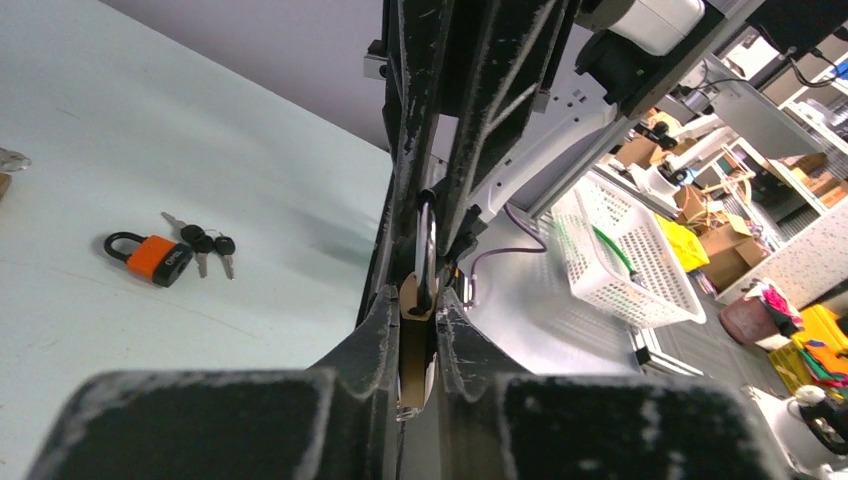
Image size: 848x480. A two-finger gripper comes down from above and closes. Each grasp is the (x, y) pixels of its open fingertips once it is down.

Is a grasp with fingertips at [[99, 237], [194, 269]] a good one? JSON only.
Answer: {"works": true}

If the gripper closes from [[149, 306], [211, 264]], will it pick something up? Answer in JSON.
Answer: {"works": false, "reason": "slips"}

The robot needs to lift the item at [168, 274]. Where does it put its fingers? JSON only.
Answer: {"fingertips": [[123, 285], [159, 234]]}

